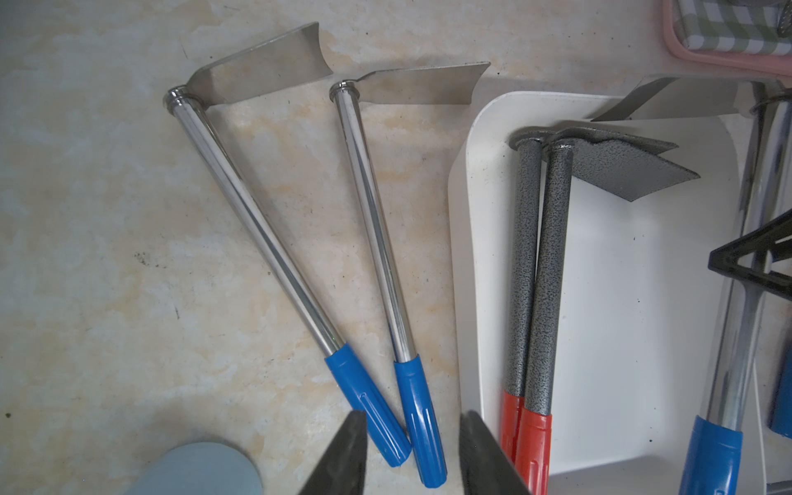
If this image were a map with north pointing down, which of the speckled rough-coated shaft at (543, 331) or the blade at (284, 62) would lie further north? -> The speckled rough-coated shaft.
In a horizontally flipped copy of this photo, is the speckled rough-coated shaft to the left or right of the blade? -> Left.
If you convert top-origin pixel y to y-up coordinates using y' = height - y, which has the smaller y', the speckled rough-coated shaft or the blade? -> The speckled rough-coated shaft.
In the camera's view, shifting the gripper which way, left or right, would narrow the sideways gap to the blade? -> Left.
